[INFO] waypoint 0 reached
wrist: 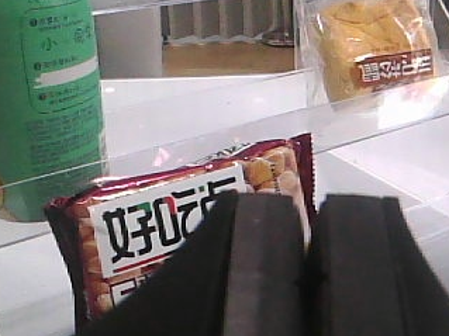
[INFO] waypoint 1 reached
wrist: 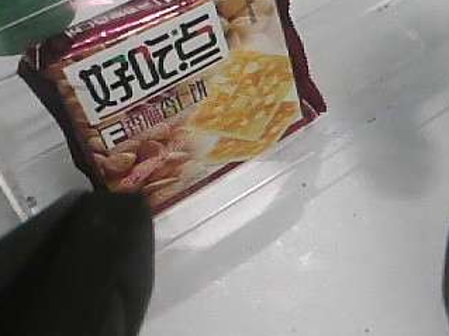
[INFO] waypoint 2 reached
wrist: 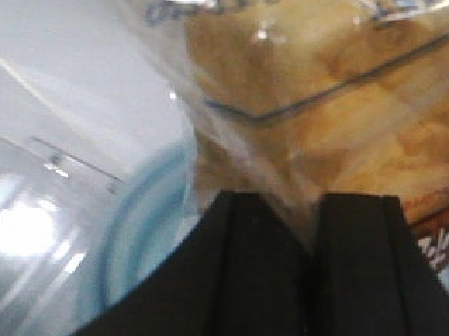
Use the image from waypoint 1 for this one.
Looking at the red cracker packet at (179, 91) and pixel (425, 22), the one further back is pixel (425, 22).
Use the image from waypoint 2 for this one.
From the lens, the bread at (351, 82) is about 11.8 cm away.
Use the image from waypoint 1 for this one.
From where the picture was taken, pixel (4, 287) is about 8.9 cm away.
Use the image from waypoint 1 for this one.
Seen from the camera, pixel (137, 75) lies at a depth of 34.6 cm.
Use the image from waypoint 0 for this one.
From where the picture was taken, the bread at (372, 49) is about 45.2 cm away.
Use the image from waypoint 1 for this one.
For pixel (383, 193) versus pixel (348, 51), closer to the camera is pixel (383, 193).
